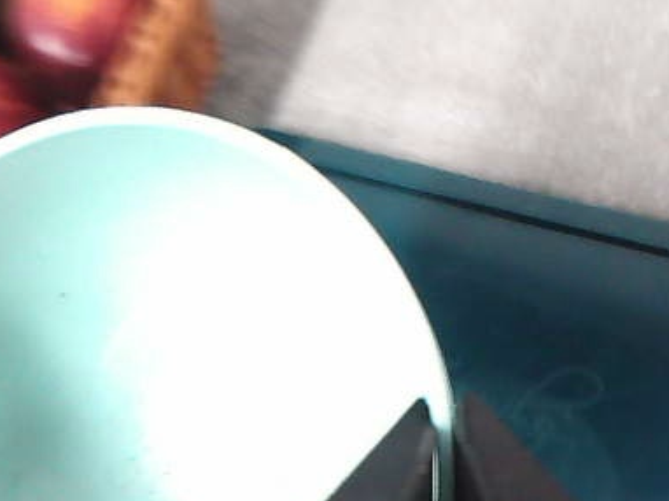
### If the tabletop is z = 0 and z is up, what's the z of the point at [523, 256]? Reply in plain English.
The point at [523, 256] is 0.0 centimeters above the tabletop.

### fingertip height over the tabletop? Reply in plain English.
The tool tip's height over the tabletop is 14.9 centimeters.

